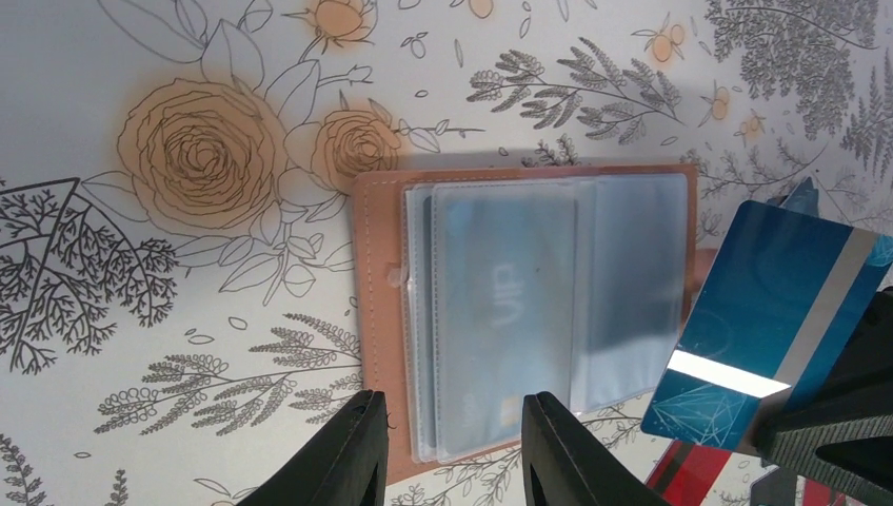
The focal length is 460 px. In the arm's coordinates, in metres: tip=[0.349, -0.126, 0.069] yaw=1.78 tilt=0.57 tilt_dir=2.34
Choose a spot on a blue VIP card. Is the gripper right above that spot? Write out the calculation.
Blue VIP card: at (801, 266)
Going straight down, the gripper lands at: (372, 339)
Gap right in the picture: about 0.117 m
Gap up in the picture: about 0.021 m
Picture right, in the arm's axes = (cos(yaw), sin(yaw)) = (cos(1.78), sin(1.78)) = (-0.208, 0.978)
Picture up, in the arm's axes = (-sin(yaw), cos(yaw)) = (-0.978, -0.208)
Move = gap right * picture right + gap up * picture up = 0.117 * (-0.208, 0.978) + 0.021 * (-0.978, -0.208) = (-0.045, 0.110) m
Target = tip + move = (0.349, -0.126) + (-0.045, 0.110) = (0.304, -0.016) m
Length of the move = sqrt((-0.045)^2 + 0.110^2) = 0.119 m
Lined up (within 0.02 m)? 0.119 >= 0.02, so no
